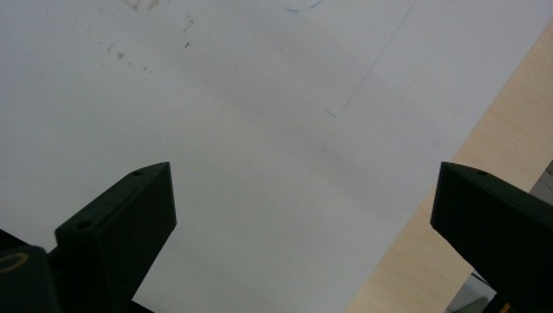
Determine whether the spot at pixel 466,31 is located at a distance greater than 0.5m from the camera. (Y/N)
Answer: N
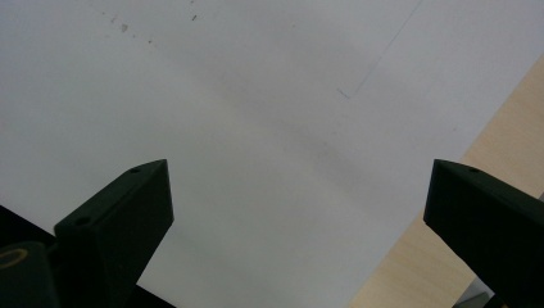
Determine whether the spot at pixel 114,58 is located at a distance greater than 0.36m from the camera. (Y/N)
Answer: N
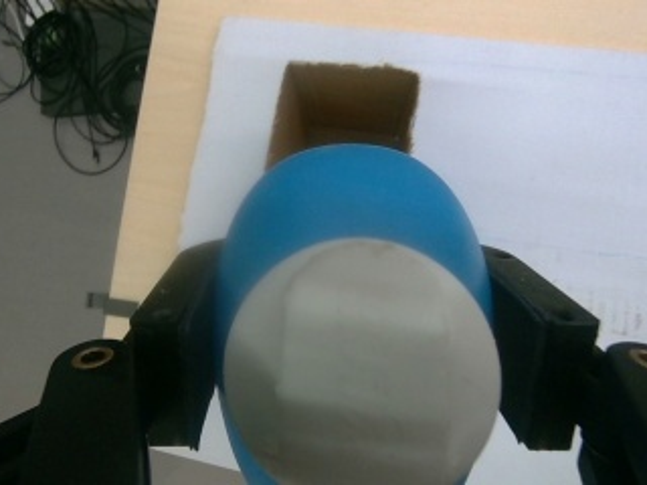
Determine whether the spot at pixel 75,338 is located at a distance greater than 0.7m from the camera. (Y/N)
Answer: Y
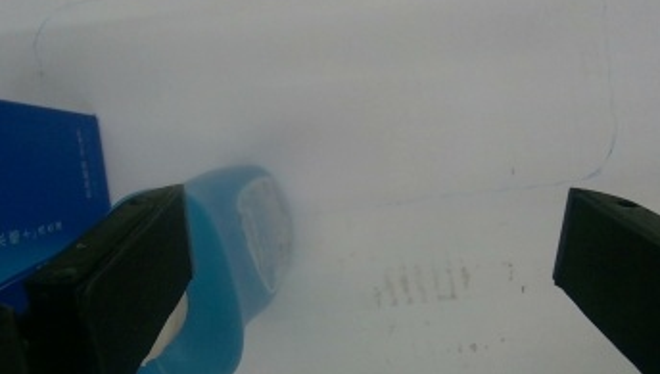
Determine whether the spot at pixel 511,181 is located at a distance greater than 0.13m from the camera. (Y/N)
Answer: Y
